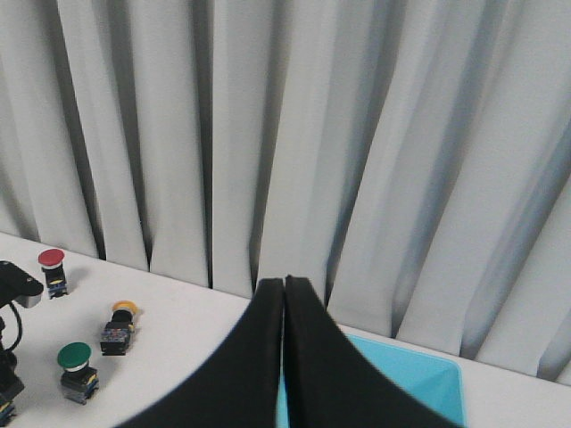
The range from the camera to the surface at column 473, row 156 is 52.9cm.
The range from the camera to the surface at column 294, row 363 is 8.4cm.
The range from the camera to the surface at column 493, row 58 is 49.7cm.
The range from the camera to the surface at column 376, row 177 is 56.5cm.
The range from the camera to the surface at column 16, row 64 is 62.9cm.
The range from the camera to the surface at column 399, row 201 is 59.4cm.
